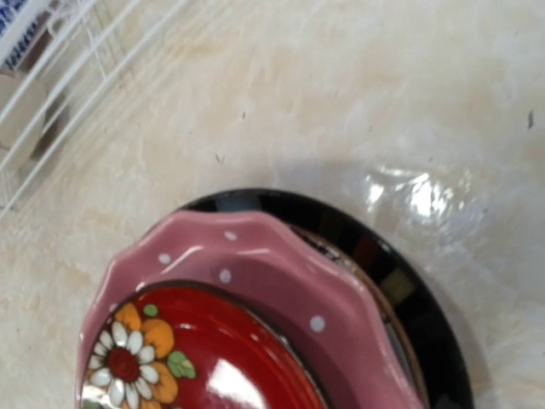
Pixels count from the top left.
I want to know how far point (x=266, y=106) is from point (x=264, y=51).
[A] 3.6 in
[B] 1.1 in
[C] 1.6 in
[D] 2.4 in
[C]
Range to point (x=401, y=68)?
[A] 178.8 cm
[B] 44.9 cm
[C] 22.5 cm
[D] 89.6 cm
[C]
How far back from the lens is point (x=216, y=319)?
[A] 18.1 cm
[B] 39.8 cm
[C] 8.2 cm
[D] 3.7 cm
[A]
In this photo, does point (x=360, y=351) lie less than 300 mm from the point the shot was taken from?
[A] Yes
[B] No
[A]
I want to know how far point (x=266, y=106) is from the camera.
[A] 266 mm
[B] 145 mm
[A]
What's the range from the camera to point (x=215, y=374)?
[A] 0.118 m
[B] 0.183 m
[B]
